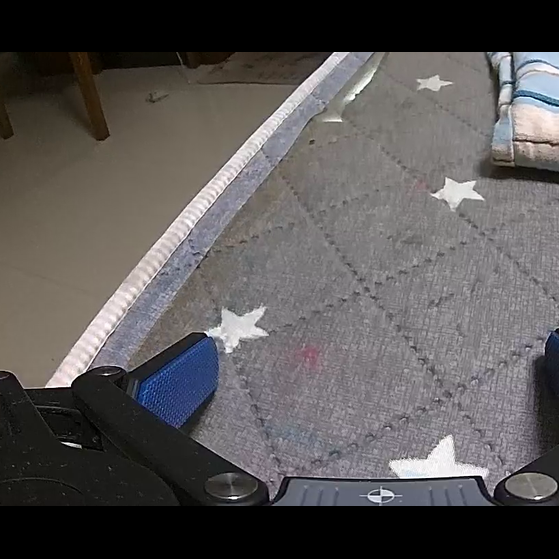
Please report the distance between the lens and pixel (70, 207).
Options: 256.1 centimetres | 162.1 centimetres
162.1 centimetres
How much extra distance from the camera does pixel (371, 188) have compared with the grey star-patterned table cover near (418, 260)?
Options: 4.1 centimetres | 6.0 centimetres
4.1 centimetres
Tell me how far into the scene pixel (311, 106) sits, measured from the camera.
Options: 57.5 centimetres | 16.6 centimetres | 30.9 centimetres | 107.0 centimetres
30.9 centimetres
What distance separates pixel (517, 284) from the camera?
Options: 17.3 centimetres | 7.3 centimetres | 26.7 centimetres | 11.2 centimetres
17.3 centimetres
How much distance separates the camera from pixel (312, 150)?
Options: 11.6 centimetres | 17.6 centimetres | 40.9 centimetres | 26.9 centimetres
26.9 centimetres
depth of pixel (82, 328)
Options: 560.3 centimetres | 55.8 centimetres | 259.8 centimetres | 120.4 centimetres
120.4 centimetres
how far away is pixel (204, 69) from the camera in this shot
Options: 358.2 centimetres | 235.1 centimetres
235.1 centimetres
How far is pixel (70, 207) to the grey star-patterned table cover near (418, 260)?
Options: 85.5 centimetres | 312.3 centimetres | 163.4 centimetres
163.4 centimetres
